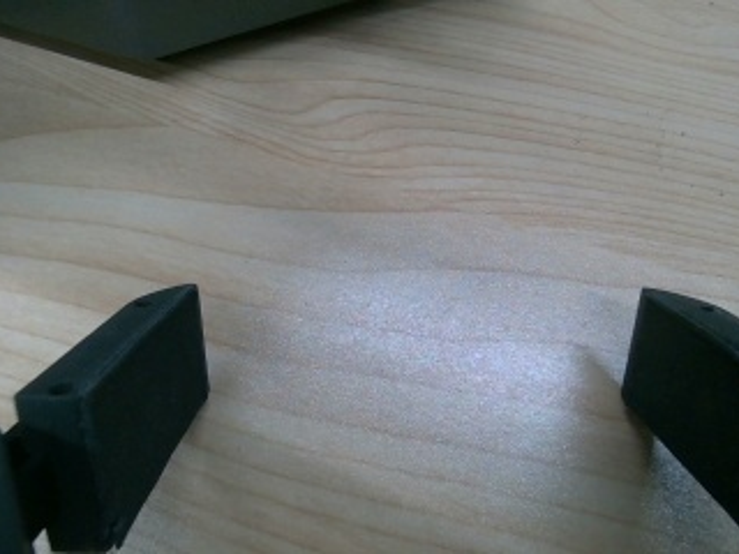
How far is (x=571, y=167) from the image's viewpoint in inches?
3.17

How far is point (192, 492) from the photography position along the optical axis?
0.056 meters

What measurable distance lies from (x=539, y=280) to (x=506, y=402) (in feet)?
0.061

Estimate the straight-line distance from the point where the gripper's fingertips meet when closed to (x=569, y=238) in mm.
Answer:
45

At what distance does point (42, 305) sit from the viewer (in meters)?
0.067

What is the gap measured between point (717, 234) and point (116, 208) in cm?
9.0

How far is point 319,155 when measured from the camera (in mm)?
80

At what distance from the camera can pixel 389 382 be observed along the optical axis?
6.3 centimetres

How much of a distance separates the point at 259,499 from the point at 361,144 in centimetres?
5.4

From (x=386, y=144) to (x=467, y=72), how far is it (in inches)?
0.92

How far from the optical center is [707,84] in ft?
0.299

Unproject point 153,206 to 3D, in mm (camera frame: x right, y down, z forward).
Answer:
(-32, -11, 75)

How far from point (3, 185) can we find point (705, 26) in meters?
0.131

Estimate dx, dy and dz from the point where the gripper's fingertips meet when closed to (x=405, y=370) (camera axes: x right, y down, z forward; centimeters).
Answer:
(-0.5, 0.5, -4.9)

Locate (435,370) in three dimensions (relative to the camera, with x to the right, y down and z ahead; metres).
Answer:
(0.008, 0.012, 0.063)

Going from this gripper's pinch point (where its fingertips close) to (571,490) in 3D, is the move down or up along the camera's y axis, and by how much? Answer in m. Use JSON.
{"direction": "down", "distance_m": 0.018}

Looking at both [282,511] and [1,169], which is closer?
[282,511]

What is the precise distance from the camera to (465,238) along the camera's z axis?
73mm

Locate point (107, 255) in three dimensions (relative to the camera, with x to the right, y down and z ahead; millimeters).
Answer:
(-37, -3, 71)

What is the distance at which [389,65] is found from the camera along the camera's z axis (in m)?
0.091

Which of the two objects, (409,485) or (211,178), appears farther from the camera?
(211,178)

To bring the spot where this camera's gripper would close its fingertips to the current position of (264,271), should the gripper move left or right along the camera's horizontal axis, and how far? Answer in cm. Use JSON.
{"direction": "left", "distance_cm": 2.4}

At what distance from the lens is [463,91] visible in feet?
0.290

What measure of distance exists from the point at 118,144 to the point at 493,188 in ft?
0.198

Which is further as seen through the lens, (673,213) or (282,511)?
(673,213)
